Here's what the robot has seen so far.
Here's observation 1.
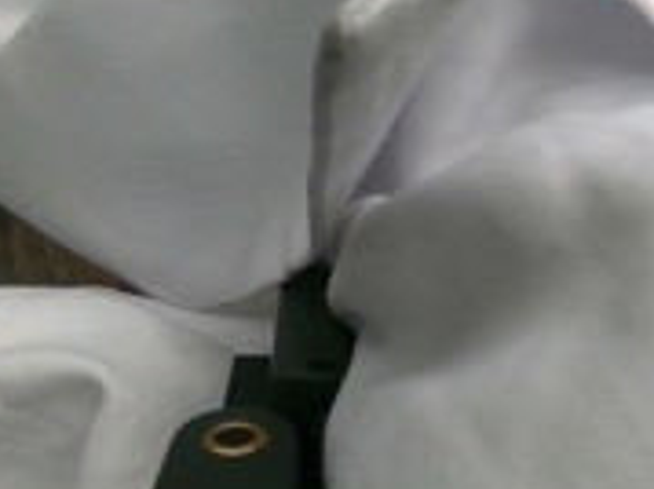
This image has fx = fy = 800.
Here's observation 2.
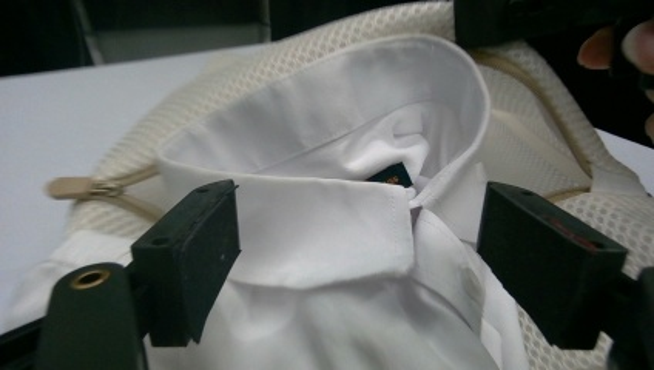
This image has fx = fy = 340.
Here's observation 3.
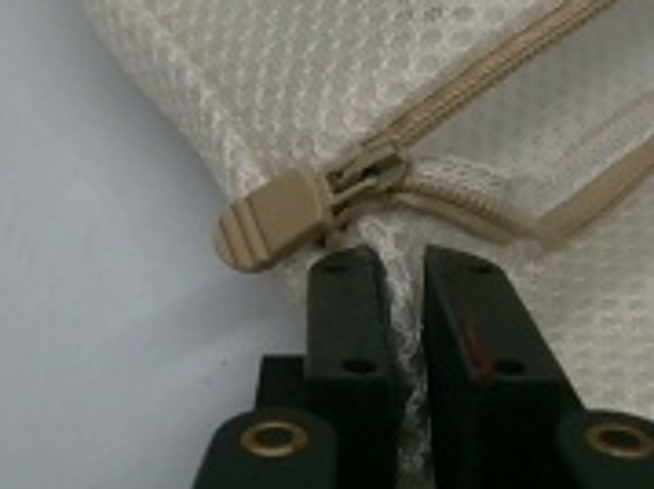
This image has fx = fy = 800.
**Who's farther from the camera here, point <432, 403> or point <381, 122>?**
Point <381, 122>

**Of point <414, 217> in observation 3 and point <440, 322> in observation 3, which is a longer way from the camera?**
Point <414, 217> in observation 3

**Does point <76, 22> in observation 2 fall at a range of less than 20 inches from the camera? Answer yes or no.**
No

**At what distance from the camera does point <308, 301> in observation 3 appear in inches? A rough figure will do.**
4 inches

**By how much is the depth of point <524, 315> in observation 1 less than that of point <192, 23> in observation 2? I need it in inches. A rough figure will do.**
54 inches

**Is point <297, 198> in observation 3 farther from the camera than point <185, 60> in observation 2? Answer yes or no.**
No

